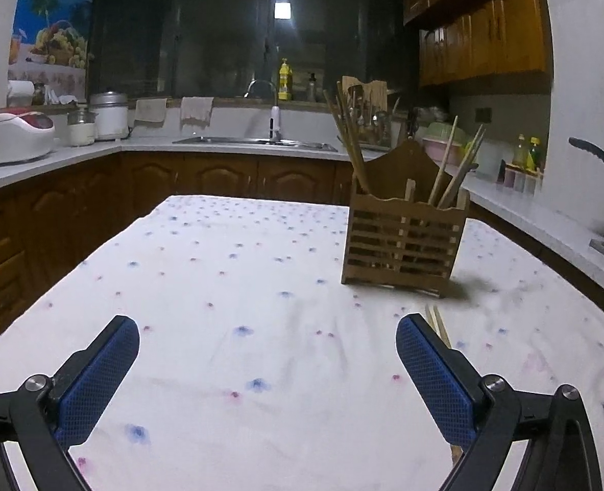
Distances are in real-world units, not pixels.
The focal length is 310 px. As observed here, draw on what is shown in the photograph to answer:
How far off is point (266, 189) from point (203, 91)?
1027mm

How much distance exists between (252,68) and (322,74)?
470 mm

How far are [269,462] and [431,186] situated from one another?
36.9cm

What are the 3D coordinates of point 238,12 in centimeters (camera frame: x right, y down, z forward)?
(-39.0, -160.0, 170.1)

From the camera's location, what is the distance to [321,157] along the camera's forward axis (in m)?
1.382

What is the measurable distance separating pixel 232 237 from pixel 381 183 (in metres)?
0.248

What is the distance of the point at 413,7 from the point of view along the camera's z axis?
1.461 m

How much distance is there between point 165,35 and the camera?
1.722 metres

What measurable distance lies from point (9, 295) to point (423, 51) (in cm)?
248.0

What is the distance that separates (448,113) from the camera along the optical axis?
1.913 m

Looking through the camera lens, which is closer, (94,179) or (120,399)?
(120,399)

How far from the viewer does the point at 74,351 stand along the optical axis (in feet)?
0.695

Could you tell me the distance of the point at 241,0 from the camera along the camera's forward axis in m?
1.667

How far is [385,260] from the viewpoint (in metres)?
0.381

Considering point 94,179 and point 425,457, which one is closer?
point 425,457

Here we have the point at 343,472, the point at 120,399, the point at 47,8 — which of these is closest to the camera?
the point at 343,472

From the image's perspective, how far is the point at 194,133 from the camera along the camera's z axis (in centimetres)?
183.2

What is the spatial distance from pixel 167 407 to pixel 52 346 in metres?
0.130

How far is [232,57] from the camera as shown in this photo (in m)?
1.814

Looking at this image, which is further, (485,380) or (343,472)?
(343,472)

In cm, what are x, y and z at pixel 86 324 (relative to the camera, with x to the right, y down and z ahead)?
(-20.6, 8.1, 24.7)

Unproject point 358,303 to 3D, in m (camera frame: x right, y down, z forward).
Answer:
(0.066, 0.067, 0.358)

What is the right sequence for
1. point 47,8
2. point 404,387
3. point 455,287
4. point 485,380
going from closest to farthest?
point 485,380 → point 404,387 → point 455,287 → point 47,8
